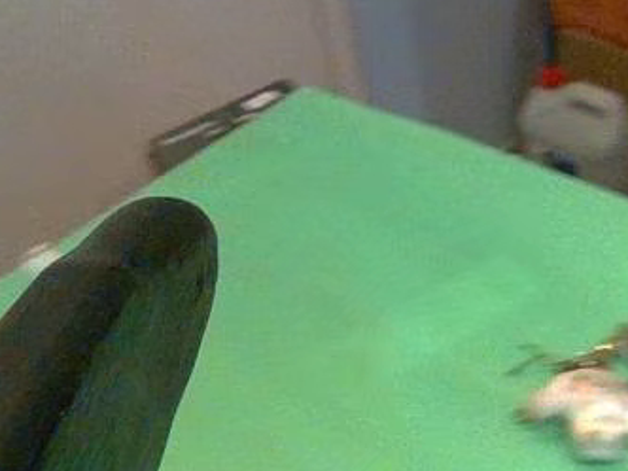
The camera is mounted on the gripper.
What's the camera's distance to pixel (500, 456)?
333mm or so.
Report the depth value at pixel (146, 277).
Close to 82mm.
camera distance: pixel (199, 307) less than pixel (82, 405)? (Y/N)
N.
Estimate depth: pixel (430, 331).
401mm or so.
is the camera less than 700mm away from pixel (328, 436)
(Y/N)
Y.
